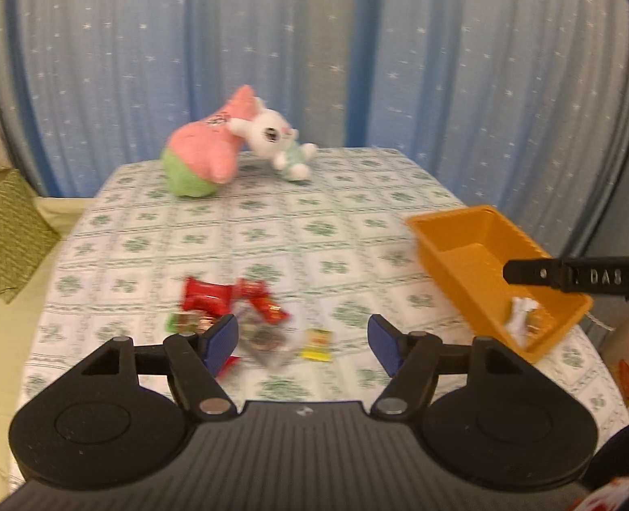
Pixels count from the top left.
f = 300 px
Q: What's the distance from my viewpoint to point (322, 235) in centimeters?
A: 48.4 cm
Q: What's the distance from my viewpoint to point (192, 338) in centimeters?
A: 9.8 cm
Q: What's the distance from my viewpoint to point (186, 186) in centimeters?
A: 51.0 cm
Q: What's the distance from my viewpoint to point (199, 4) in centimeters?
A: 61.1 cm
Q: What's the distance from my viewpoint to point (534, 141) in centimeters?
A: 86.1 cm
Q: What's the distance from my viewpoint to point (317, 7) in centimeters?
A: 56.8 cm
